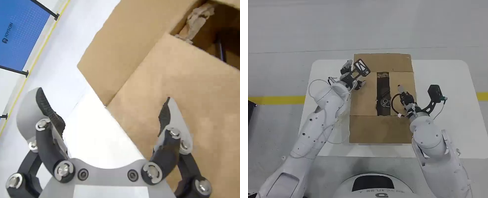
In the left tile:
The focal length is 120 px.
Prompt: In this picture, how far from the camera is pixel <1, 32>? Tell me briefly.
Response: Measured from the camera, pixel <1, 32> is 64.6 in away.

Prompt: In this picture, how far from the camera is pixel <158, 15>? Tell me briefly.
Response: Measured from the camera, pixel <158, 15> is 5.8 in away.

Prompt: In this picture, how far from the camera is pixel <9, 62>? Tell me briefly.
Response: Measured from the camera, pixel <9, 62> is 77.9 in away.

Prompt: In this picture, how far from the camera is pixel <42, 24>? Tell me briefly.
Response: Measured from the camera, pixel <42, 24> is 78.3 in away.

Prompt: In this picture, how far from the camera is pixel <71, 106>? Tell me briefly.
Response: Measured from the camera, pixel <71, 106> is 55.5 in away.

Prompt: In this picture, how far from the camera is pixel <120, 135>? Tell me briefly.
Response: Measured from the camera, pixel <120, 135> is 12.9 in away.

